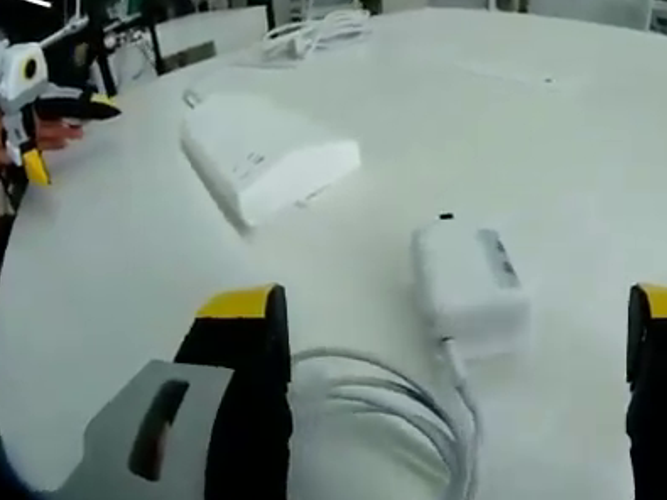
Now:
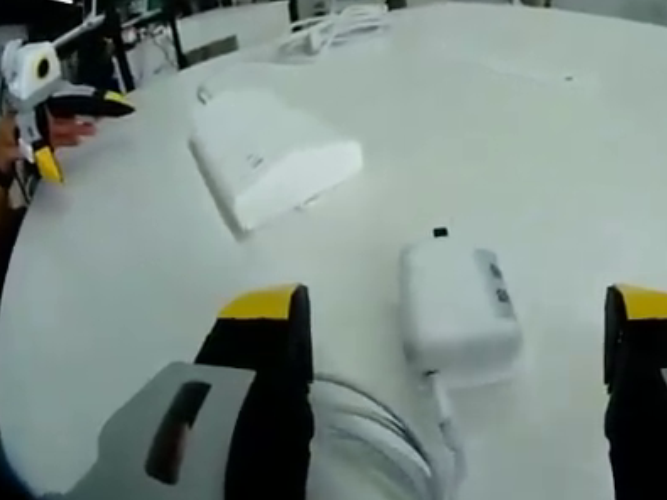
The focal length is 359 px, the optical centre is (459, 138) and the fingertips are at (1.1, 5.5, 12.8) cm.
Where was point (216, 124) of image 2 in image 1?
[208, 126]
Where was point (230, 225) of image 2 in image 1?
[233, 221]
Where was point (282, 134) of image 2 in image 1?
[277, 134]
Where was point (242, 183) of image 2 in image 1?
[244, 181]
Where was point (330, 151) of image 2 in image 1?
[328, 150]
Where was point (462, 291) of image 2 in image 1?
[471, 266]
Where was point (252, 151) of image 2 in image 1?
[252, 150]
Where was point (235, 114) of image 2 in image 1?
[226, 116]
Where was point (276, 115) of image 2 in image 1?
[267, 117]
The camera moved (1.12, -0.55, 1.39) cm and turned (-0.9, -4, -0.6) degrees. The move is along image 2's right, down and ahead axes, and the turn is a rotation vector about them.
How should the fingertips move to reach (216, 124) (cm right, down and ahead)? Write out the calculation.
Same point in image 1: (208, 126)
Lens distortion: large, but it mostly cancels out here
With the camera's turn undone = (208, 126) rotated by (0.9, 4, 0.6) degrees = (244, 119)
Shift in x = 244 - 216 = 28 px
Pixels from centre = 244 - 459 = -215 px
Depth = (focal length * move right - pixels from centre * move ahead) / shift = (359 * 1.12 - (-215) * 1.39) / 28 = (402.08 - (-298.85)) / 28 = 700.93 / 28 = 25.0 cm
Right of the camera ~ -20.3 cm
Down from the camera ~ -1.2 cm
From the fingertips = (right, down, depth) - fingertips = (-20.3, -1.2, 25.0) - (1.1, 5.5, 12.8) = (-21.4, -6.7, 12.2) cm
Between the fingers? no
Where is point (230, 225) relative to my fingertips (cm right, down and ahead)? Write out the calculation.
Same point in image 1: (233, 221)
Lens distortion: large, but it mostly cancels out here
With the camera's turn undone = (233, 221) rotated by (0.9, 4, 0.6) degrees = (266, 210)
Shift in x = 266 - 230 = 36 px
Pixels from centre = 266 - 459 = -193 px
Depth = (focal length * move right - pixels from centre * move ahead) / shift = (359 * 1.12 - (-193) * 1.39) / 36 = (402.08 - (-268.27)) / 36 = 670.35 / 36 = 18.6 cm
Right of the camera ~ -14.3 cm
Down from the camera ~ 5.4 cm
From the fingertips = (right, down, depth) - fingertips = (-14.3, 5.4, 18.6) - (1.1, 5.5, 12.8) = (-15.4, -0.1, 5.8) cm
Between the fingers? no
